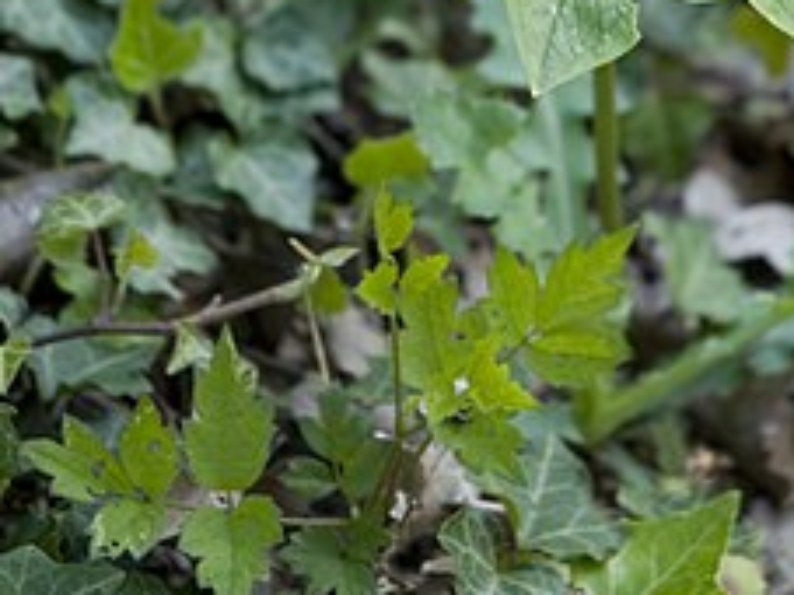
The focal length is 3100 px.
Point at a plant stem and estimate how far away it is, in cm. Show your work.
Position in the image: (606, 148)
Opposite edges: (606, 64), (606, 232)
Size in pixels = 232 - 64 = 168 px
True size ≈ 3.9 cm
Distance from the camera = focal length * true size / size in pixels = 3100 * 3.9 / 168 = 72.0 cm
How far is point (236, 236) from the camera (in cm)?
79.3
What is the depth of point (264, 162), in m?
0.792
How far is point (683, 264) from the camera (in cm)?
79.9
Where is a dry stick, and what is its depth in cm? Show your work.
Position in the image: (180, 320)
Opposite edges: (33, 348), (306, 288)
Size in pixels = sqrt((306 - 33)^2 + (348 - 288)^2) = 280 px
True size ≈ 6.2 cm
Distance from the camera = focal length * true size / size in pixels = 3100 * 6.2 / 280 = 68.6 cm
